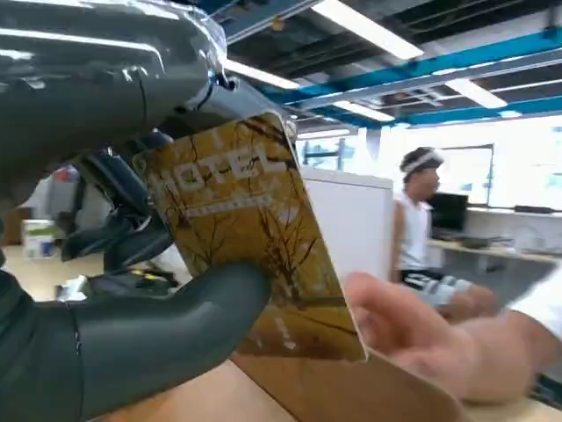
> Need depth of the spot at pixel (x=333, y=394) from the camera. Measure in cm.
about 20.1 centimetres
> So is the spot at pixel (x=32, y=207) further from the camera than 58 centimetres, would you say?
yep
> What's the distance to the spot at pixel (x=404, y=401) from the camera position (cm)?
about 16.8 centimetres
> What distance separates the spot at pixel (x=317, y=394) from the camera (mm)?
about 211 millimetres
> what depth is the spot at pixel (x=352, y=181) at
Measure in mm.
about 522 millimetres
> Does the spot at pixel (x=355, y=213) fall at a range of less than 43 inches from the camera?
yep
